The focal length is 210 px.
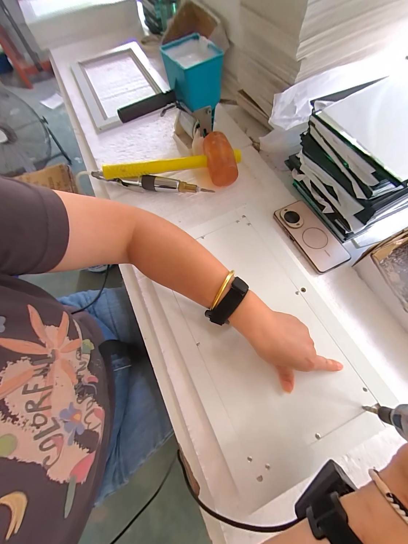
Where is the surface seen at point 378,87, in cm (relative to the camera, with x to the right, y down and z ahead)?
(30.2, -32.0, 36.4)

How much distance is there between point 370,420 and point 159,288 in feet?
1.220

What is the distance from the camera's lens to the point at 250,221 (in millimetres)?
444

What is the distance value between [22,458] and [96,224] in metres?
0.217

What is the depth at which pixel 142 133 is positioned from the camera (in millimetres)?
609

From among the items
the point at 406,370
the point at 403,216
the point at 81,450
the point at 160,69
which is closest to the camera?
the point at 81,450

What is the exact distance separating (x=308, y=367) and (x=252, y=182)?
1.345ft

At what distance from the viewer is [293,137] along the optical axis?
46.9 cm

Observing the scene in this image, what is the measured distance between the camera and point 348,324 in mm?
370

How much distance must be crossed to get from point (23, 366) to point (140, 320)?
0.229m

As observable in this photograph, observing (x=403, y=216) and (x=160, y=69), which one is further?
(x=160, y=69)

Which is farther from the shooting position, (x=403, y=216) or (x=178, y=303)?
(x=403, y=216)

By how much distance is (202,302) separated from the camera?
11.05 inches

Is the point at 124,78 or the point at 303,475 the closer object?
the point at 303,475

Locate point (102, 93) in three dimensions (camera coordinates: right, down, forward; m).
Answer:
(-0.352, -0.621, 0.729)

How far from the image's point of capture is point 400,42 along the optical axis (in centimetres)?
50.6

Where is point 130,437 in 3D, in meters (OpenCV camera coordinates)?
(-0.133, 0.299, 0.381)

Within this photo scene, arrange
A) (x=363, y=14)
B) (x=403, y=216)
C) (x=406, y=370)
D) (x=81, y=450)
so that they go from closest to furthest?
(x=81, y=450), (x=406, y=370), (x=363, y=14), (x=403, y=216)

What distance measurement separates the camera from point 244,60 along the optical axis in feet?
1.820

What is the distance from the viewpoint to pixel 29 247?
202 mm

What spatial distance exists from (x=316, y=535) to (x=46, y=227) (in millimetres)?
379

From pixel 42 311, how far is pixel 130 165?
37.3 cm

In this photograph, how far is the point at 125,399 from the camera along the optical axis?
0.393 metres
